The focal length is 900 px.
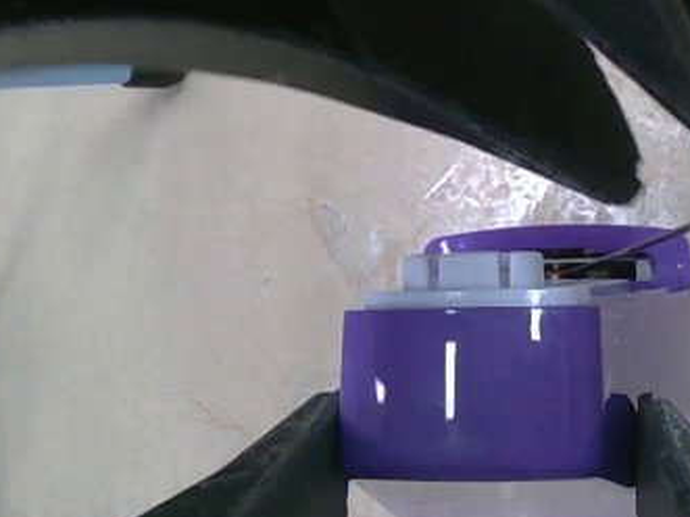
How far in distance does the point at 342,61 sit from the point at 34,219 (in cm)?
36.9

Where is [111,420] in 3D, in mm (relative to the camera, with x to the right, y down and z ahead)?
(-99, 71, 423)

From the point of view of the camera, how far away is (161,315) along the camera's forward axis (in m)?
0.418

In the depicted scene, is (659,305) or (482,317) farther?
(659,305)

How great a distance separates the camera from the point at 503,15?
0.148 metres

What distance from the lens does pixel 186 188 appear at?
1.389 ft

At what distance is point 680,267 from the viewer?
246mm

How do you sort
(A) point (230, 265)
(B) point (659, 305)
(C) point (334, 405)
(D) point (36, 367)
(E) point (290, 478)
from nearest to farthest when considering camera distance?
(E) point (290, 478)
(C) point (334, 405)
(B) point (659, 305)
(A) point (230, 265)
(D) point (36, 367)

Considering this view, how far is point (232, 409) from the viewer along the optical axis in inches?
15.39

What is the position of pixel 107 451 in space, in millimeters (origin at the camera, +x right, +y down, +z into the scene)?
(-100, 85, 421)

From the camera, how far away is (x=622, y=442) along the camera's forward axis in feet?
0.410

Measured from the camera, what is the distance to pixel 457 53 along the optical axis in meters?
0.139

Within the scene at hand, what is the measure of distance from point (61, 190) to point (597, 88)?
13.69 inches

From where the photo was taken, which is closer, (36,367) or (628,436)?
(628,436)

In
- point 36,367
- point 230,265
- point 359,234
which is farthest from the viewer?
point 36,367

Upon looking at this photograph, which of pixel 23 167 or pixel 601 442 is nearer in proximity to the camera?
pixel 601 442

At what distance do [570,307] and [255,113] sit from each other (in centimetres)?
30.5

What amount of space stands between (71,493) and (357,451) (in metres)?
0.330

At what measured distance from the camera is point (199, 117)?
0.427m

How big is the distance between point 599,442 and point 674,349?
198 mm

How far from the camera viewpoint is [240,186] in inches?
16.10

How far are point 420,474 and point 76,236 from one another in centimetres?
35.5

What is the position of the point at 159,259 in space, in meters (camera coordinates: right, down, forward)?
(-0.079, 0.001, 0.425)
